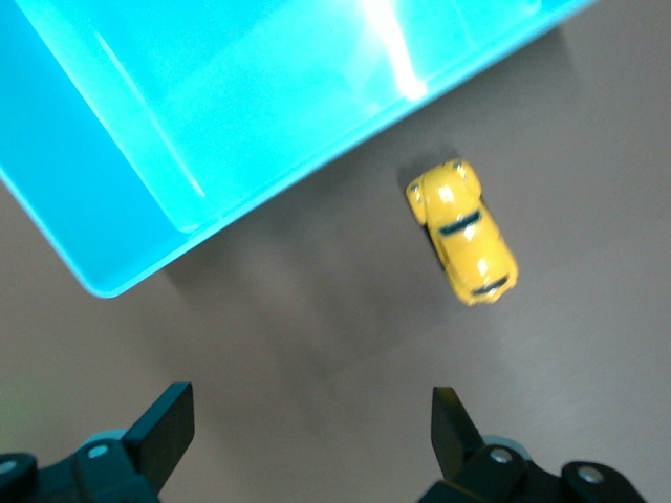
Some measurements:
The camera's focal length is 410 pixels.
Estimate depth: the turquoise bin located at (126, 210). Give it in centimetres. Around 28.9 cm.
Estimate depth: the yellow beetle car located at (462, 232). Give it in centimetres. Around 27.0 cm.
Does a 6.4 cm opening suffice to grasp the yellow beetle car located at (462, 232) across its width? Yes.
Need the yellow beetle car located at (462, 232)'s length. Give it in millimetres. Around 101 mm.
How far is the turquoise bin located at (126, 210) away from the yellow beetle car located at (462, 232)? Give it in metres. Around 0.236 m.
